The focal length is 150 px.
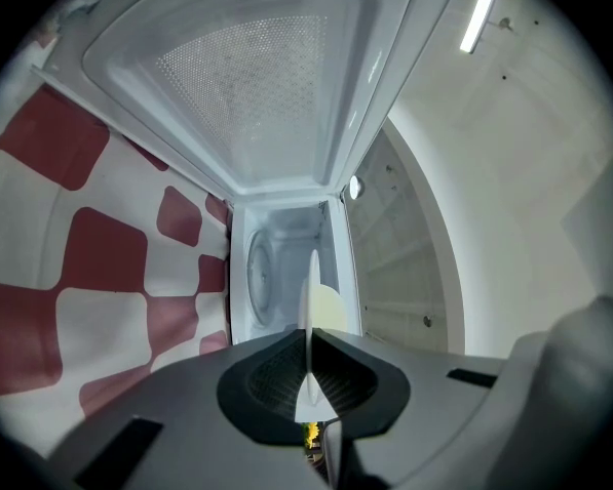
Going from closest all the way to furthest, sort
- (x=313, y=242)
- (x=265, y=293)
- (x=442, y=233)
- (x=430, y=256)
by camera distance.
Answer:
(x=265, y=293) → (x=313, y=242) → (x=442, y=233) → (x=430, y=256)

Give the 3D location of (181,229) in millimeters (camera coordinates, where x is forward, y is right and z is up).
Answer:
(180, -174, 24)

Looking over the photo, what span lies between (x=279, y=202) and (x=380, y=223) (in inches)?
167.54

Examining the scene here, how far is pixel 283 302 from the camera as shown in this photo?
49.7 centimetres

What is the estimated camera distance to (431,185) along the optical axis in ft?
4.002

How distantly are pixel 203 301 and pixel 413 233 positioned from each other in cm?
344.2

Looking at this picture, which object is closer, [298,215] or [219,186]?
[219,186]

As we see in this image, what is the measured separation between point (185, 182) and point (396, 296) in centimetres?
414.7

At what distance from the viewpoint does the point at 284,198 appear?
308 mm

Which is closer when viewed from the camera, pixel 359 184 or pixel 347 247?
pixel 347 247

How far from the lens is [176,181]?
0.551 ft

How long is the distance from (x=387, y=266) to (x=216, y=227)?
4180mm

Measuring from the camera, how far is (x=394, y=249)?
3412 mm

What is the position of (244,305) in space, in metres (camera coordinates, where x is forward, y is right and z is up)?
(0.263, -0.114, -0.113)

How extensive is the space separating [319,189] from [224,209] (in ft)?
0.673

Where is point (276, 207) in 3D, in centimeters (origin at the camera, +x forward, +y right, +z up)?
(32.9, -6.4, 8.2)

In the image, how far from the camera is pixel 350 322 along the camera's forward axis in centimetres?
24.8

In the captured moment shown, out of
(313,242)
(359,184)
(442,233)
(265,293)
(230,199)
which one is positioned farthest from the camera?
(359,184)

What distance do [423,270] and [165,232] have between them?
337.1cm

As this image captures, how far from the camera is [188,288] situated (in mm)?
181

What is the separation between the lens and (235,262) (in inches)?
11.01

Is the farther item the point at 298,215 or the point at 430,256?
the point at 430,256

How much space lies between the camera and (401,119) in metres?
1.599
